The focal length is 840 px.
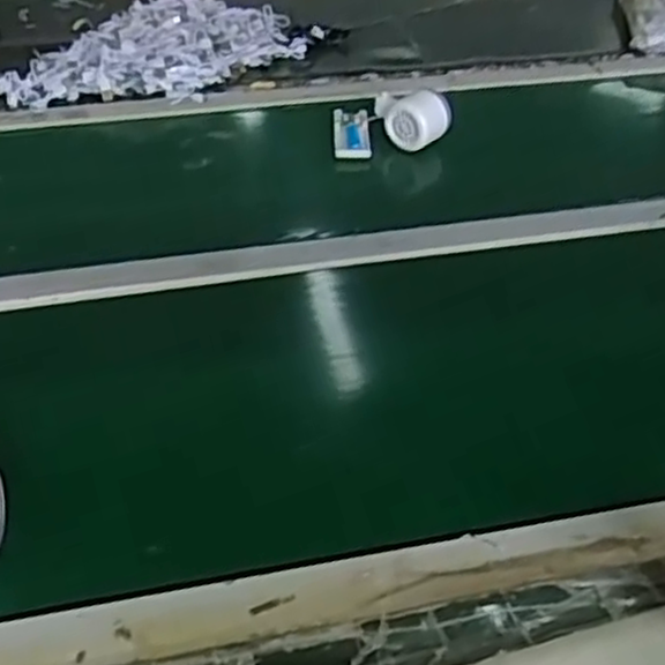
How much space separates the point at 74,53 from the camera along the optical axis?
3.344 feet

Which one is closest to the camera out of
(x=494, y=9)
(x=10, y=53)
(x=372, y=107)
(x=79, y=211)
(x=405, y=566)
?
(x=405, y=566)

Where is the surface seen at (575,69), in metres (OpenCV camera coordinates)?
(0.325, -0.352, 1.132)

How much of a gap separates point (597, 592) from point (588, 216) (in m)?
0.440

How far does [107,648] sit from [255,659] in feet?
0.272

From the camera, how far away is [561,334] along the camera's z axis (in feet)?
3.391

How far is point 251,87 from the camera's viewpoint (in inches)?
41.13

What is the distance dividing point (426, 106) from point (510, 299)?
11.78 inches

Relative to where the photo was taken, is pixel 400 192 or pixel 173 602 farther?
pixel 400 192

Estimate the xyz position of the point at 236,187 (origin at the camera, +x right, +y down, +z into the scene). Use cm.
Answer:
(-10.5, -15.7, 90.3)

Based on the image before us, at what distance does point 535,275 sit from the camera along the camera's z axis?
106.2cm

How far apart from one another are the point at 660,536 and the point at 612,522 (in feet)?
0.097

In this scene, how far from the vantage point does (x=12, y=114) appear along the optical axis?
38.42 inches

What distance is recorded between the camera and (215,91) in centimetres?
102.1

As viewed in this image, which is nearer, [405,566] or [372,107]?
[405,566]

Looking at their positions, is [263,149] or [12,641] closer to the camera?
[12,641]

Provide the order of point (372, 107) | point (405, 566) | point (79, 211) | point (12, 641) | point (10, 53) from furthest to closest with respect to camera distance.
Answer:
point (10, 53) > point (372, 107) > point (79, 211) > point (405, 566) > point (12, 641)

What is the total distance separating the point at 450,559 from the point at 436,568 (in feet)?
0.035

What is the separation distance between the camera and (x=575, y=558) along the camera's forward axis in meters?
0.531

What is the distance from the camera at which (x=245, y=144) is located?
0.928 m

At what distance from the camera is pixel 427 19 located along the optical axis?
1.245 metres

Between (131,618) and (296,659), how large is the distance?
9.8cm

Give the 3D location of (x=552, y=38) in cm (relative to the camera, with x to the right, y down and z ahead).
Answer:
(36.3, -48.7, 139.6)
